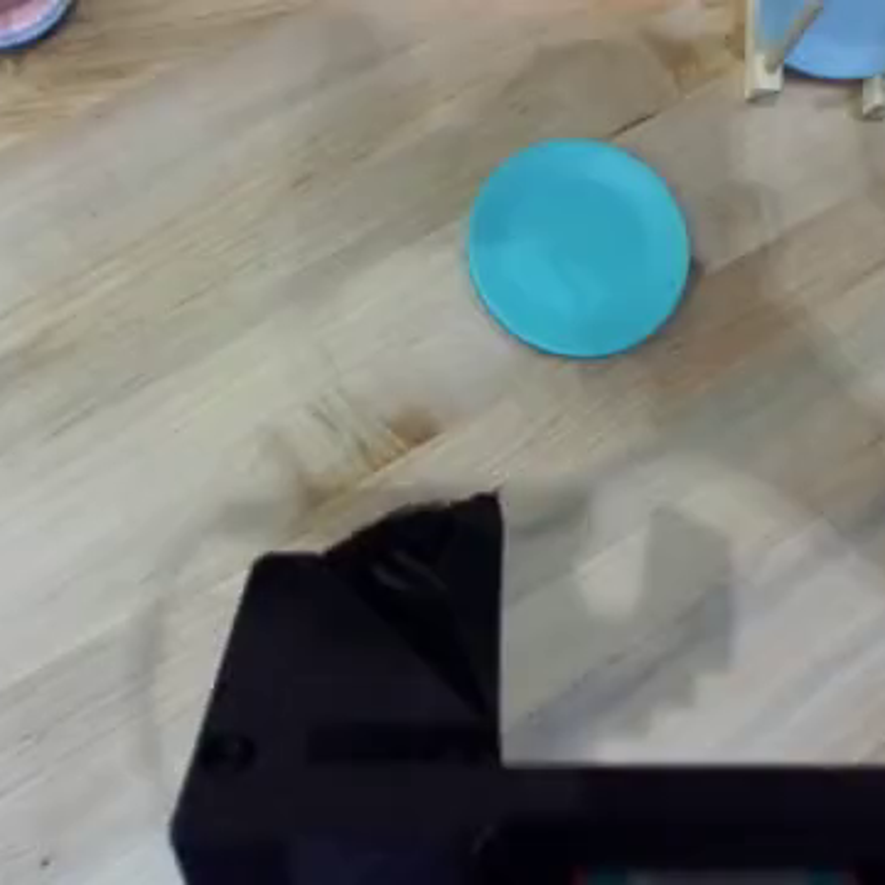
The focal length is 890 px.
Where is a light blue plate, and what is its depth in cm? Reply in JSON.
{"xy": [576, 242], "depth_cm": 46.0}
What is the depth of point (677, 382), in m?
0.461
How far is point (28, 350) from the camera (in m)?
0.425
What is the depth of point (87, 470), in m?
0.421
